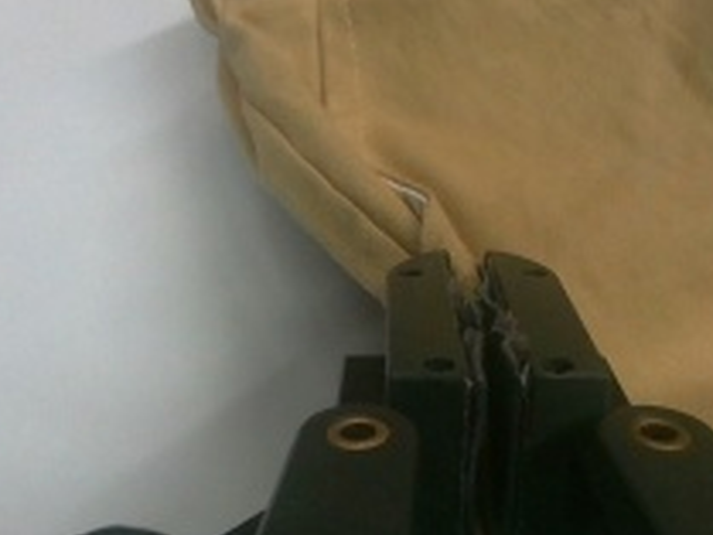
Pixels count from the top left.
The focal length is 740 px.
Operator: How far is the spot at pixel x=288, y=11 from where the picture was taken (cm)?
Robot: The camera is 18.3 cm from the spot at pixel x=288, y=11.
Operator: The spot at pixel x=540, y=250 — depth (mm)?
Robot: 173 mm or so.
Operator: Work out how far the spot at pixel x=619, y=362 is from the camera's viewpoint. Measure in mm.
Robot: 161 mm, roughly.
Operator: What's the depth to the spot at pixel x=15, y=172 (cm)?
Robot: Roughly 19.0 cm.
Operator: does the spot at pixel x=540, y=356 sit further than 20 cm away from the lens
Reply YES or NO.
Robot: NO
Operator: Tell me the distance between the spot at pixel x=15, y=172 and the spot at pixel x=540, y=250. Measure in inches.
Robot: Roughly 5.2 in.
